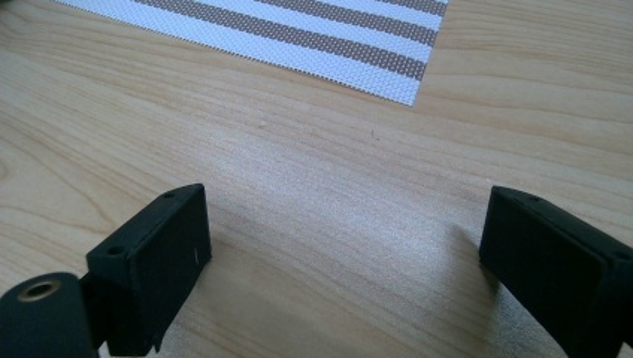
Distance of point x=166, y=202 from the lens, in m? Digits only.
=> 0.075
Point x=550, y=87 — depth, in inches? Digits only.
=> 5.3
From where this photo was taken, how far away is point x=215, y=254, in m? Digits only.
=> 0.101
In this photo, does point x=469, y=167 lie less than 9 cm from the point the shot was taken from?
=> Nope
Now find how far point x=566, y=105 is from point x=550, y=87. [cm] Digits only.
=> 1.0
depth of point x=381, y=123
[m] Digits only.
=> 0.125
